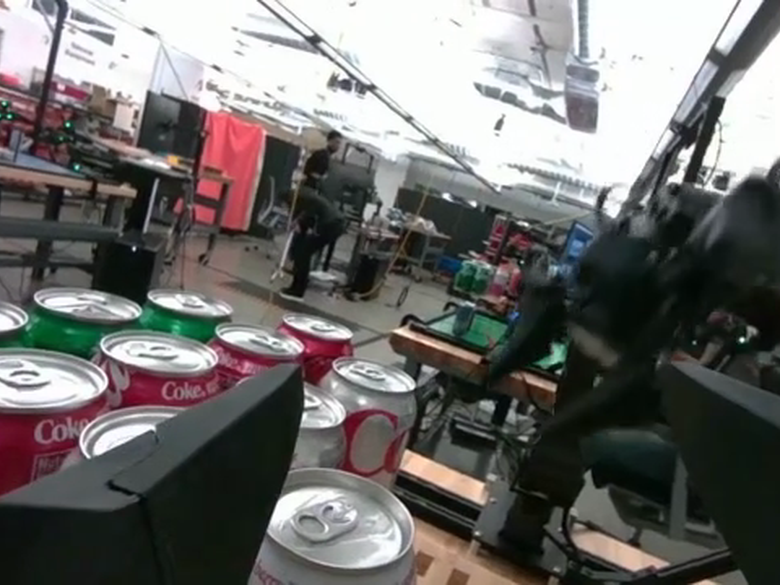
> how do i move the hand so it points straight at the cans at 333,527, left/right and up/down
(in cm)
4.5 centimeters to the left; 7.3 centimeters down
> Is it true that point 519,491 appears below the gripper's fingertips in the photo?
yes
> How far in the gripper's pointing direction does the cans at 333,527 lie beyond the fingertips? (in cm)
3.8 centimeters
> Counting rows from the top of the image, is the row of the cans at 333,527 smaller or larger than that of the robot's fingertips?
larger
